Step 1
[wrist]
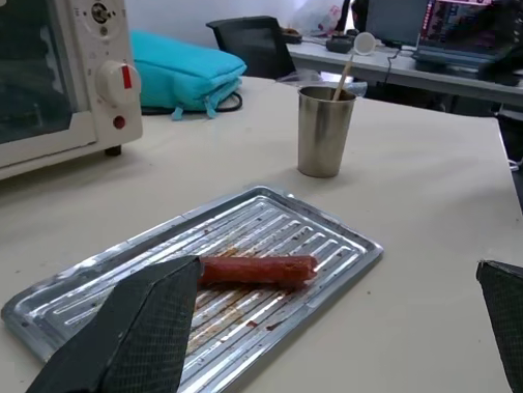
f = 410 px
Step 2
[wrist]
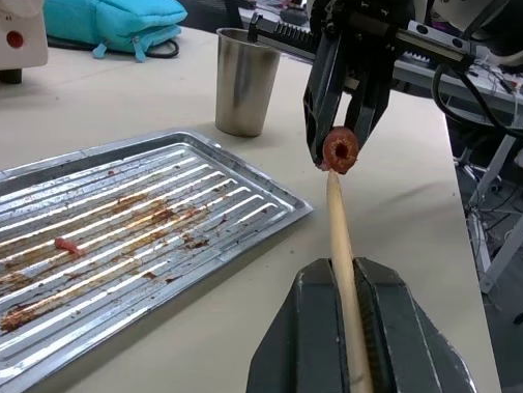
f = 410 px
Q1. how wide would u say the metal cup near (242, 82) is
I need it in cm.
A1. 5.4cm

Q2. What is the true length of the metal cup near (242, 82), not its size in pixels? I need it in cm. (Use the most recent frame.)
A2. 9.1cm

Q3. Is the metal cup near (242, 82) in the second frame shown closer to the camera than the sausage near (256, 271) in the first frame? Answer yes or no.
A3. No

